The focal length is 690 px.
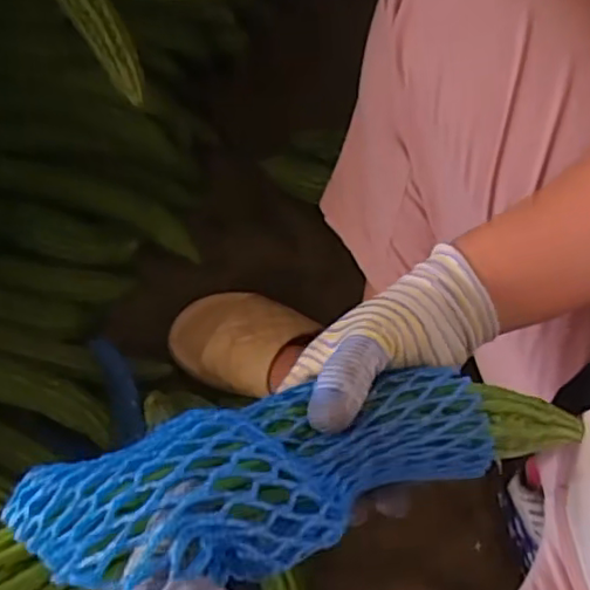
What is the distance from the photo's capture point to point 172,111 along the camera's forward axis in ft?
2.364

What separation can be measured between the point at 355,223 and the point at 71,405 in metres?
0.316

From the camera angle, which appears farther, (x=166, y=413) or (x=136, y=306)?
(x=136, y=306)

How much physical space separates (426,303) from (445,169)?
0.141 metres

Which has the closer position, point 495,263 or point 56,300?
point 495,263

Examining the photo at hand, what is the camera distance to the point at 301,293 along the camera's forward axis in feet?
2.418

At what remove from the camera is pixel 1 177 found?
0.725m

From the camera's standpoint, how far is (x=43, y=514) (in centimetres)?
27.2

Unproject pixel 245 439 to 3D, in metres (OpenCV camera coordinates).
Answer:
(-0.020, 0.059, 0.285)

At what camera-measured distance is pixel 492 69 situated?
17.45 inches

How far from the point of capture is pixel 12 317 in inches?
26.89

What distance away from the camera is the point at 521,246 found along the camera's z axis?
37.8cm

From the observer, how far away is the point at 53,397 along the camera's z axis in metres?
0.649

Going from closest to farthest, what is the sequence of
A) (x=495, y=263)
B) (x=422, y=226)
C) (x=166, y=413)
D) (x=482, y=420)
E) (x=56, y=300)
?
(x=482, y=420) < (x=495, y=263) < (x=422, y=226) < (x=166, y=413) < (x=56, y=300)

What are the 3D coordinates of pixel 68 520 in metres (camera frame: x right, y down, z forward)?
(-0.083, 0.083, 0.261)

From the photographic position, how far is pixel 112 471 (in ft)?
0.899

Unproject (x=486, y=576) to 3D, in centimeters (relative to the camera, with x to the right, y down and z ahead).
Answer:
(17.5, 25.7, 63.0)

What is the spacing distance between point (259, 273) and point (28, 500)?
1.620 feet

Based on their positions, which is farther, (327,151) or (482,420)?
(327,151)

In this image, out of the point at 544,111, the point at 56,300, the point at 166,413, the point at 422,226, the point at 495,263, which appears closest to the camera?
the point at 495,263

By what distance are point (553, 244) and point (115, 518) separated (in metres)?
0.265

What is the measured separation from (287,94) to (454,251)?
549 millimetres

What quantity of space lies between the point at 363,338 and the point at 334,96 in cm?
60.4
